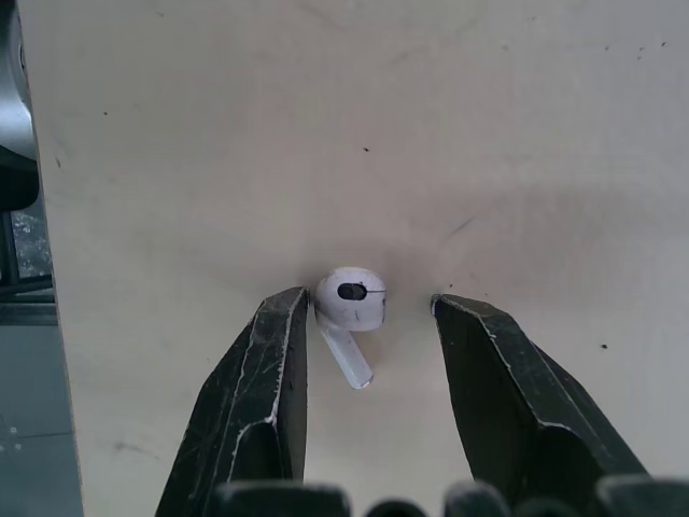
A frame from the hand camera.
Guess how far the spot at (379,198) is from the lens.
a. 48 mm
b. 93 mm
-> b
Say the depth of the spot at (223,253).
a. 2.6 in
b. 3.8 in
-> b
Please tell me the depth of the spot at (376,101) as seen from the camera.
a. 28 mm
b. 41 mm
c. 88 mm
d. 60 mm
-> c
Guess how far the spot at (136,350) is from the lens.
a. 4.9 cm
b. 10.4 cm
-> b
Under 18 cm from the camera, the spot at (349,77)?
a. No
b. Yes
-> b
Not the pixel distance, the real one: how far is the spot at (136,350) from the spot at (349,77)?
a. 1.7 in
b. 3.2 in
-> b
